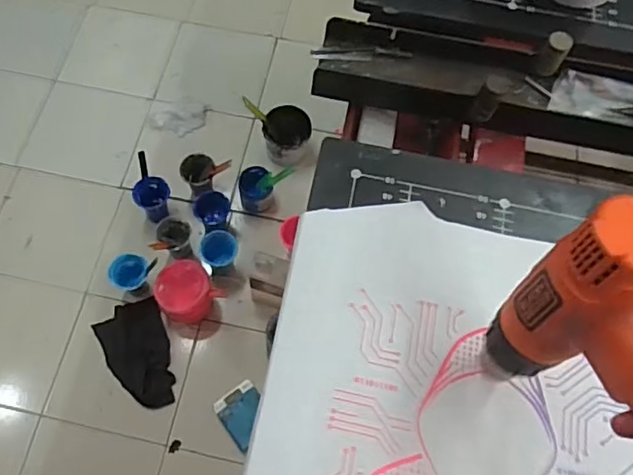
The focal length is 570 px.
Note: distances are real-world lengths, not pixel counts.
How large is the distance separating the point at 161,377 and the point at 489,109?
1.061 m

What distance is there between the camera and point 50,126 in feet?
5.381

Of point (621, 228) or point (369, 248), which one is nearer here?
point (621, 228)

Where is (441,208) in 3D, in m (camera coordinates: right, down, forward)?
(0.131, -0.031, 0.611)

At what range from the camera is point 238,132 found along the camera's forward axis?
5.461 feet

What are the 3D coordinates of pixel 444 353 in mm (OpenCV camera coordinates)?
(121, 111, 552)

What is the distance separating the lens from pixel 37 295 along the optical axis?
1.468 metres

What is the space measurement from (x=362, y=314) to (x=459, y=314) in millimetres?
96

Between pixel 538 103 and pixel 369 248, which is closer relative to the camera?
pixel 369 248

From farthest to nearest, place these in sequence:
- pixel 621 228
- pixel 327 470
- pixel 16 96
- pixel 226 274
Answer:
1. pixel 16 96
2. pixel 226 274
3. pixel 327 470
4. pixel 621 228

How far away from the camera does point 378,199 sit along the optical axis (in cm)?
61.2

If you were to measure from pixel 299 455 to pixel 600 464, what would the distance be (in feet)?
0.878

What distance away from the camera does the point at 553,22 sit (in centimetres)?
72.0

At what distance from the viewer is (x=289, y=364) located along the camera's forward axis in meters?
0.530

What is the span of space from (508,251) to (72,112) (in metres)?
1.466

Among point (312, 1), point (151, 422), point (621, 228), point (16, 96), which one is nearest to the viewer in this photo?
point (621, 228)

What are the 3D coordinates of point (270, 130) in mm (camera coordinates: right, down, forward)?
(-128, -293, 1546)

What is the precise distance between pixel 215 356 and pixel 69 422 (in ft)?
1.273

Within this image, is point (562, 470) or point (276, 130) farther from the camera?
point (276, 130)

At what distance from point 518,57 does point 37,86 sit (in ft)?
5.000

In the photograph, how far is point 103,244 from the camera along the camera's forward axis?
5.015ft

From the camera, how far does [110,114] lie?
1.647 meters

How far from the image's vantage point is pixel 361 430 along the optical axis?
1.703 ft
